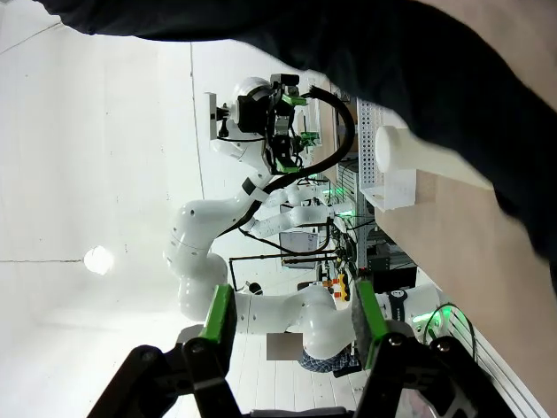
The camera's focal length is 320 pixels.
The camera sees point <99, 313> at a depth of 4.15 meters.
In this image, the depth of point <413, 323> is roughly 0.76 meters.
Between point <301, 394> and point <66, 251>, the nearer to the camera turns out to be point <301, 394>.
